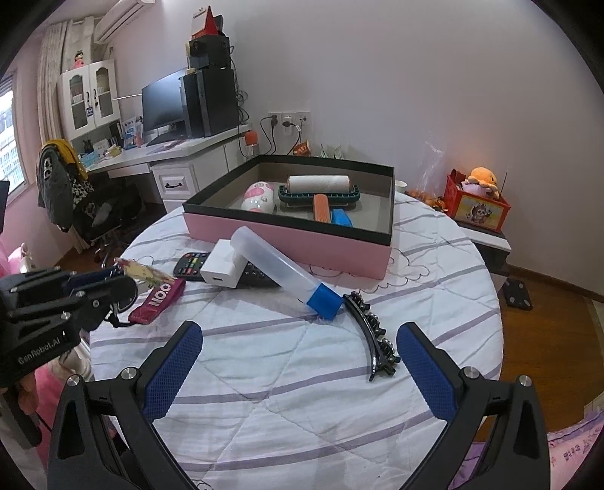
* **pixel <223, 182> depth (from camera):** 0.369 meters
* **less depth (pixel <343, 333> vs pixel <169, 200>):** Pixel <343, 333>
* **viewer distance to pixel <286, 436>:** 0.128 meters
